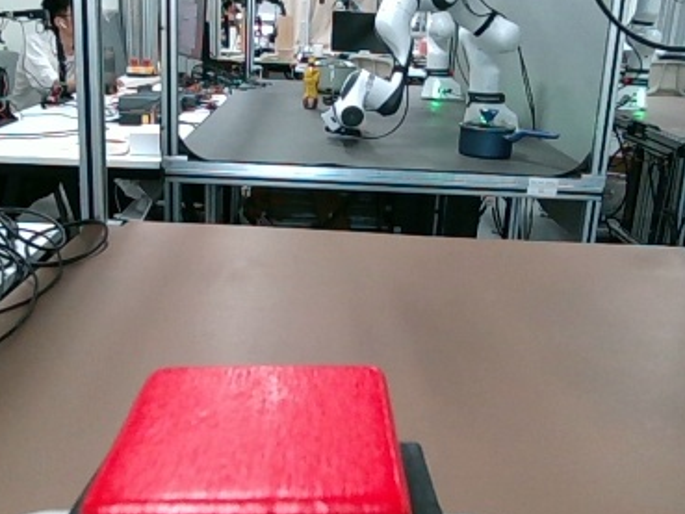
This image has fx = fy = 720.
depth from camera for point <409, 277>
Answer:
1.17 m
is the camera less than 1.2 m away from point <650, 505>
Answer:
yes
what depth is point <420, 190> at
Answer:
1.95 m
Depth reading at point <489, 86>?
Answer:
2.44 m
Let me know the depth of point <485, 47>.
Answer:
2.42 m
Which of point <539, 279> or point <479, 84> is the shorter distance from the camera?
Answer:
point <539, 279>
